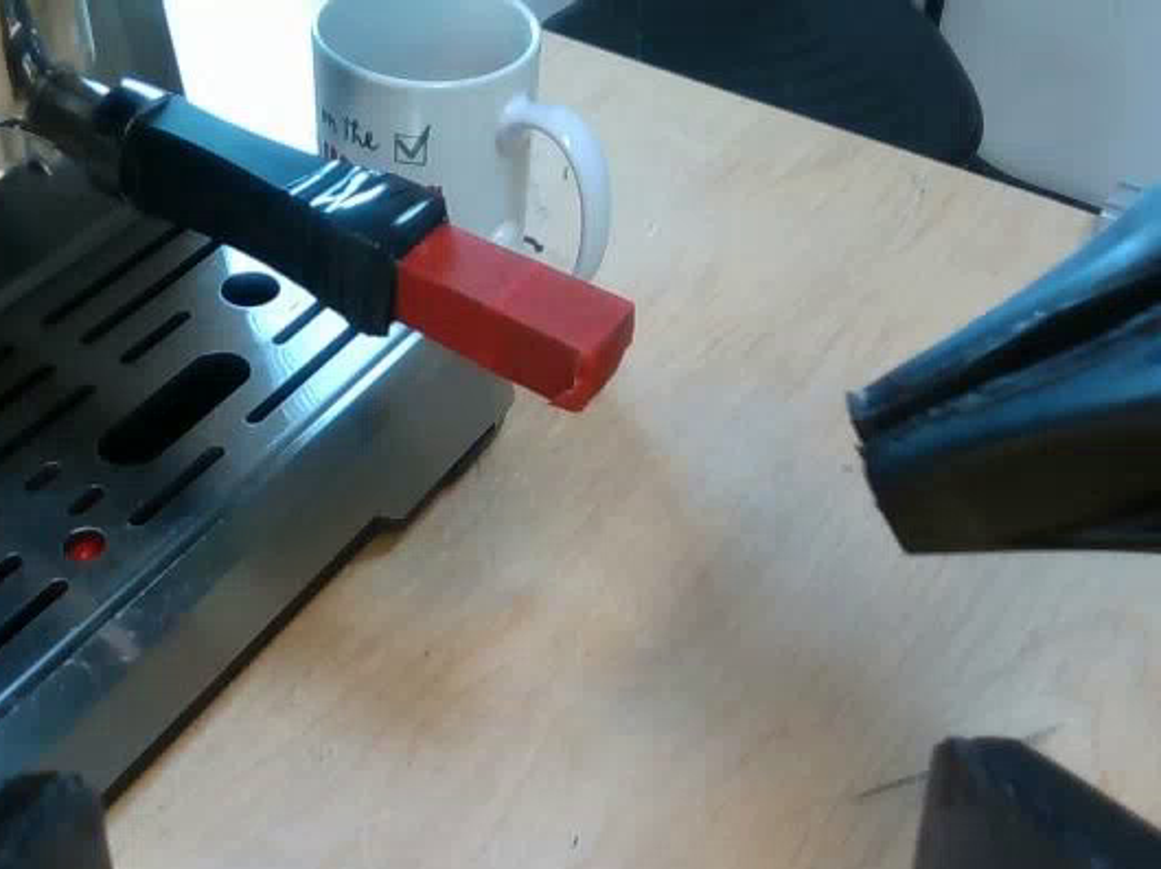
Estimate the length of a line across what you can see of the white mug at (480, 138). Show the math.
True size ≈ 10.0 cm
Opposite edges: (320, 138), (594, 138)
Size in pixels = 594 − 320 = 274 px
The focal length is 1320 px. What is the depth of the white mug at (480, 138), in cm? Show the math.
Distance = focal length × true size ÷ size in pixels = 1320 × 10.0 ÷ 274 = 48.2 cm
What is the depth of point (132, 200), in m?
0.301
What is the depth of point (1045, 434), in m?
0.187
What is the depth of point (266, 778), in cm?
37.0
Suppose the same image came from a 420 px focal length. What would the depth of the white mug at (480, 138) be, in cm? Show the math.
Distance = focal length × true size ÷ size in pixels = 420 × 10.0 ÷ 274 = 15.3 cm
